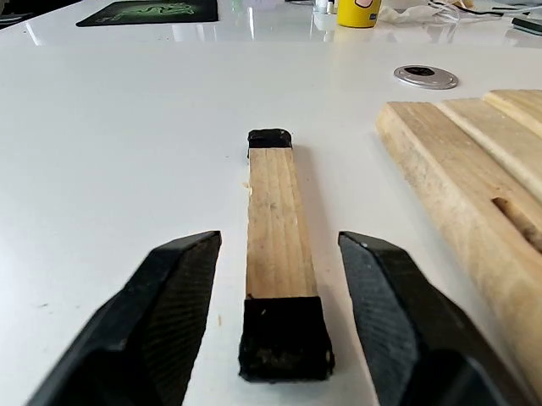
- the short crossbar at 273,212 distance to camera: 12 centimeters
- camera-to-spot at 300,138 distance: 18 centimeters
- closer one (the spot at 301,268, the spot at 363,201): the spot at 301,268
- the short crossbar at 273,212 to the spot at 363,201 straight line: 5 centimeters
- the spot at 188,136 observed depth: 18 centimeters
